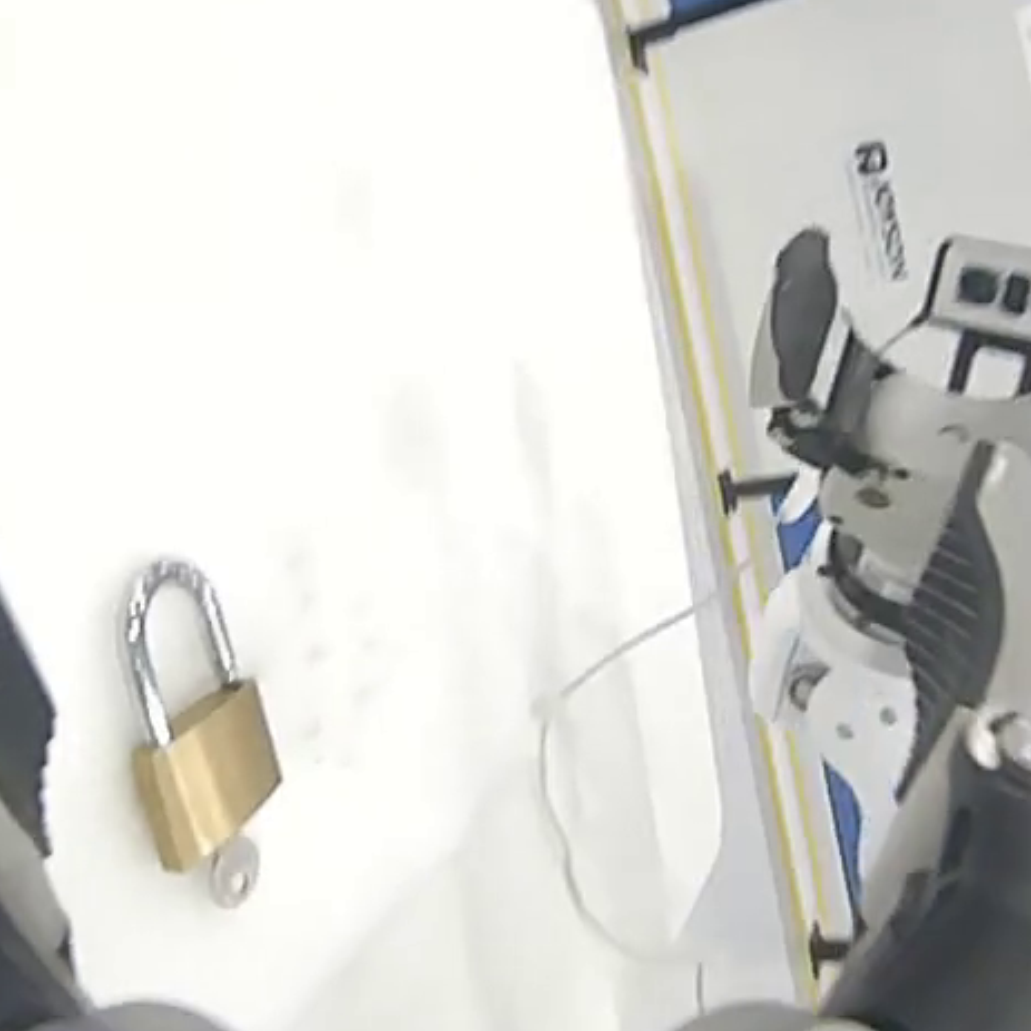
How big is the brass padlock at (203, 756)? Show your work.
True size ≈ 10.1 cm
Edge pixels: (155, 564), (240, 903)
Size in pixels = √((240 − 155)² + (903 − 564)²) = 349 px
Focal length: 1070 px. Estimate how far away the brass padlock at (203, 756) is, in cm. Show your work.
Depth = focal length × true size ÷ size in pixels = 1070 × 10.1 ÷ 349 = 31.0 cm
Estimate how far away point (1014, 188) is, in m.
2.779
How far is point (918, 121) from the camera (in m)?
2.872
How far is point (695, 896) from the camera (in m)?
0.667
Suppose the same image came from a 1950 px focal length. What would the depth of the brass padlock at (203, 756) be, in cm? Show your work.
Depth = focal length × true size ÷ size in pixels = 1950 × 10.1 ÷ 349 = 56.4 cm
